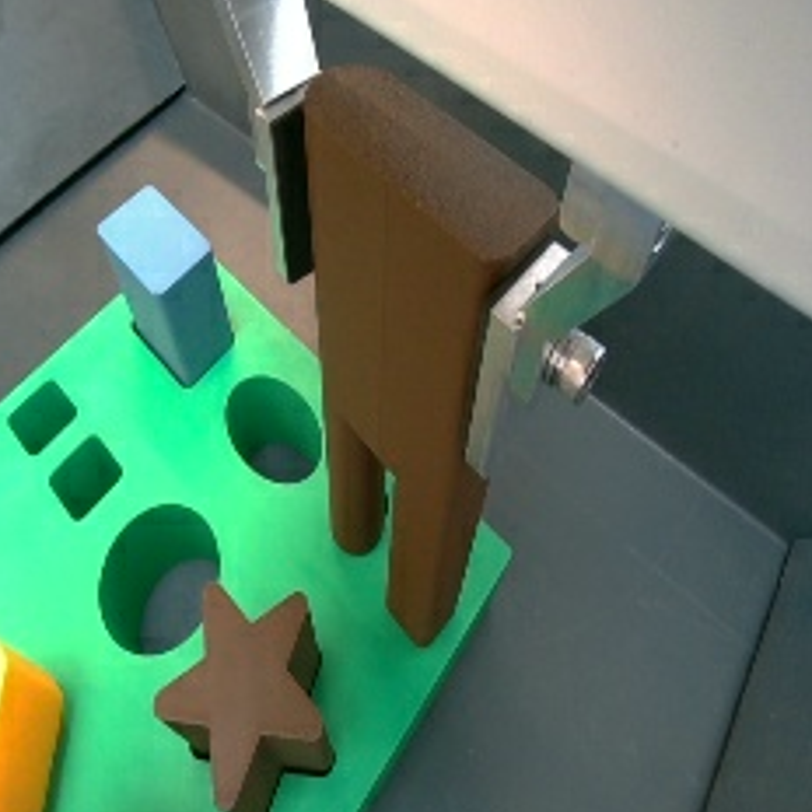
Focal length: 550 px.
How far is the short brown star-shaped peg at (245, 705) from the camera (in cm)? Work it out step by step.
Real size ≈ 4.5 cm
Endpoints: (163, 717), (309, 696)
Size in pixels = √((309 - 163)² + (717 - 696)²) = 148 px
Distance = focal length · real size / size in pixels = 550 · 4.5 / 148 = 16.7 cm
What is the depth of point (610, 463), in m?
0.317
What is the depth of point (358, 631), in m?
0.229
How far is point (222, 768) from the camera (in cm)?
16.1
